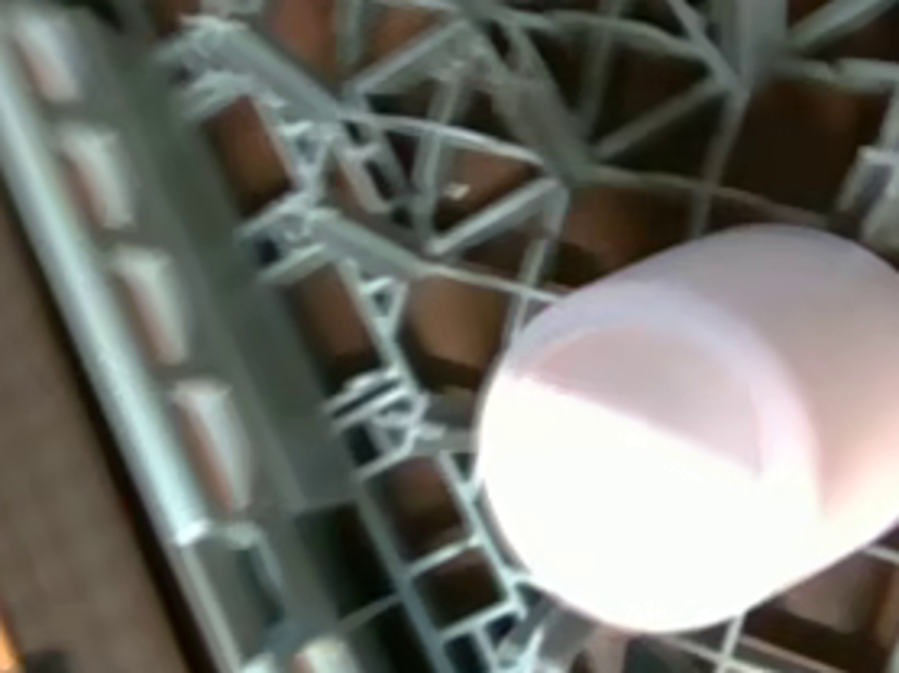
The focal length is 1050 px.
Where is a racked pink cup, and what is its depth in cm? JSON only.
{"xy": [719, 399], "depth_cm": 15.7}
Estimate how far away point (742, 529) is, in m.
0.156
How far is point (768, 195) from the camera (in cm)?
27.4
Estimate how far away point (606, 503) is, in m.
0.165
